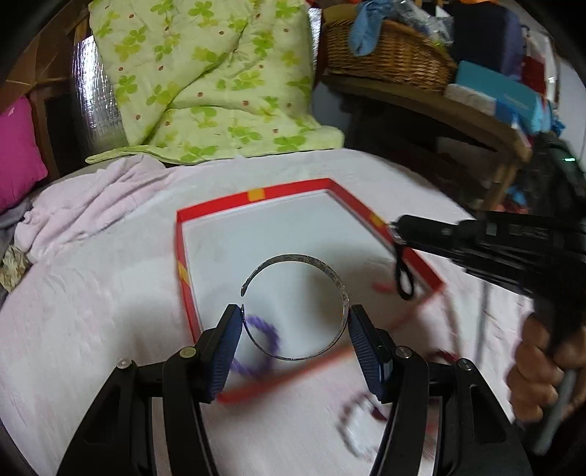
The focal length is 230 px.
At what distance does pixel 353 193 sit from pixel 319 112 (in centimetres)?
69.7

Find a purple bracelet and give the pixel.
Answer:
[262,339]

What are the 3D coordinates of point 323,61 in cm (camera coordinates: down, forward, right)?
(-76.0, 65.4, 12.3)

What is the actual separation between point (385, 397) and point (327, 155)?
0.61 meters

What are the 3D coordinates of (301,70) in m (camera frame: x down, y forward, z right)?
(-0.693, 0.658, 0.033)

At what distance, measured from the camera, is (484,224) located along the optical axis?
0.295 feet

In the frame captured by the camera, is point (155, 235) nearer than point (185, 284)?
No

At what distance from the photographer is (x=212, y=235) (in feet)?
0.96

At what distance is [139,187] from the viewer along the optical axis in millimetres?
381

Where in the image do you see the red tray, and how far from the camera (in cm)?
(256,194), 34.2 cm

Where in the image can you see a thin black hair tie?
(403, 278)

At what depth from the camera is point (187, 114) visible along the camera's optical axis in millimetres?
581

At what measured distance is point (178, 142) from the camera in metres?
0.56

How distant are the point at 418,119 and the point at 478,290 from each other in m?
0.82

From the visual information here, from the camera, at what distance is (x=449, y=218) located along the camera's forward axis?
0.40m

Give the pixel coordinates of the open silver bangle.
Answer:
(295,306)

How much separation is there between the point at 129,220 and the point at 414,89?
753 millimetres

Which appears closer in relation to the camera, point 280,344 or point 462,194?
point 280,344

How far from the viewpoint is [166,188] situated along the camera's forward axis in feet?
1.39

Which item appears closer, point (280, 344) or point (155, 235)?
point (280, 344)

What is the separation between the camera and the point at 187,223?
30.9 cm
